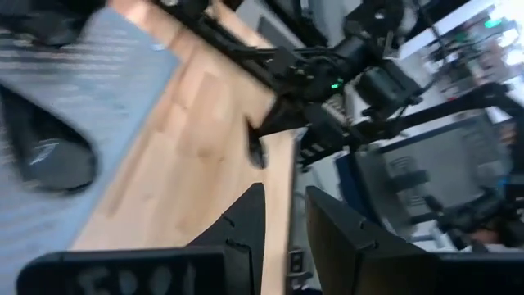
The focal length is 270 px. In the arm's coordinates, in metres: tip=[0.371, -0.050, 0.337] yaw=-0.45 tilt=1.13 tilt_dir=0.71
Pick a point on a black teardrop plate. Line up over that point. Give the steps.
Black teardrop plate: at (55, 156)
Where the gripper would land: (94, 290)
Offset right in the image ≈ -0.088 m
Offset up in the image ≈ 0.067 m
Image right, in the arm's axes = (cos(yaw), sin(yaw)) = (cos(-0.45), sin(-0.45)) = (0.900, -0.435)
Image up, in the arm's axes = (-sin(yaw), cos(yaw)) = (0.435, 0.900)
Move = offset right · image right + offset up · image up = -0.088 · (0.900, -0.435) + 0.067 · (0.435, 0.900) = (-0.050, 0.099) m
New position = tip + move = (0.371, -0.050) + (-0.050, 0.099) = (0.321, 0.049) m
Distance to move = √((-0.050)² + 0.099²) = 0.111 m
Lined up before the move (within 0.02 m)? 0.111 ≥ 0.02, so no
